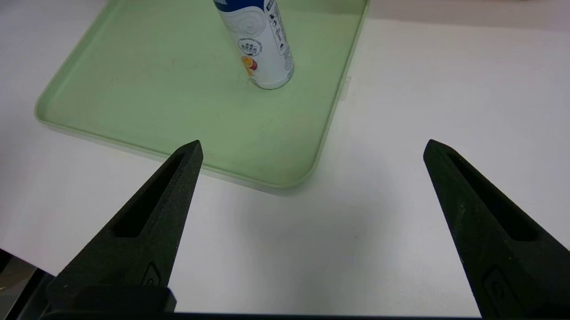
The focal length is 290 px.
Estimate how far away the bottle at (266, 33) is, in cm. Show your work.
Real size ~ 4.4 cm
Endpoints: (238, 47), (283, 26)
Apparent size = sqrt((283 - 238)**2 + (47 - 26)**2) = 50 px
Distance from the camera = focal length * real size / apparent size = 290 * 4.4 / 50 = 25.5 cm
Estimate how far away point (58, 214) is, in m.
0.313
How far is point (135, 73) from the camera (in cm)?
37.1
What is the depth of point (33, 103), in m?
0.394
